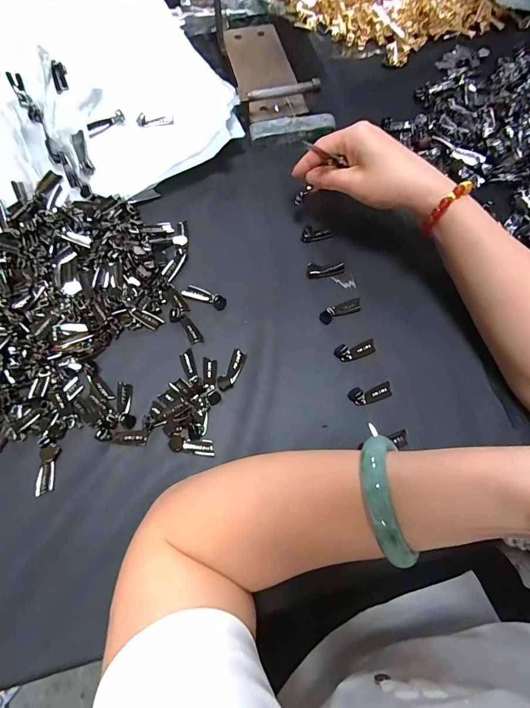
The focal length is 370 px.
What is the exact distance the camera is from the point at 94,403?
12.31 inches

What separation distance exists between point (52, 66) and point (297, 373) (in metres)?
0.38

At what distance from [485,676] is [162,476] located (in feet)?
0.77

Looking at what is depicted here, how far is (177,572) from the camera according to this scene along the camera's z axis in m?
0.20

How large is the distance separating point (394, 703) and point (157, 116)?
19.85 inches

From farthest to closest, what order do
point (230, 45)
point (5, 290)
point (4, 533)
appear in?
1. point (230, 45)
2. point (5, 290)
3. point (4, 533)

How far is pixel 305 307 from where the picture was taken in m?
0.35

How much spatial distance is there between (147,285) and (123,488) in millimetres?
179

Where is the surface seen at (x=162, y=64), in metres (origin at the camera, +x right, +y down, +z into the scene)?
(-0.108, -0.306, 0.387)

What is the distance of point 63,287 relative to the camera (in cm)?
33.0

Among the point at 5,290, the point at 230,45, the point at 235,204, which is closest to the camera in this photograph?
the point at 5,290

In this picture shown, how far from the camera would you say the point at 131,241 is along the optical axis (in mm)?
358

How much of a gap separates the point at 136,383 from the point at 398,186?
0.28m

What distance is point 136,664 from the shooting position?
16.4 centimetres

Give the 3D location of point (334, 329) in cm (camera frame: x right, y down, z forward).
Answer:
(6.5, -2.3, 34.1)

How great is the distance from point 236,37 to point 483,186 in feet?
1.17

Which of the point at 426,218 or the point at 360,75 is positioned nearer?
the point at 426,218

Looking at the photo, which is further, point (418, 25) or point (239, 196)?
point (418, 25)

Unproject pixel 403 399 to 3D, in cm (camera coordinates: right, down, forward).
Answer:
(11.9, 3.9, 31.6)

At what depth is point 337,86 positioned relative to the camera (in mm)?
451

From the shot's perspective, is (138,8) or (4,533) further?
(138,8)

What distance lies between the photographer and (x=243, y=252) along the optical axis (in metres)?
0.37

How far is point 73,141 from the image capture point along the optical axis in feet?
1.18
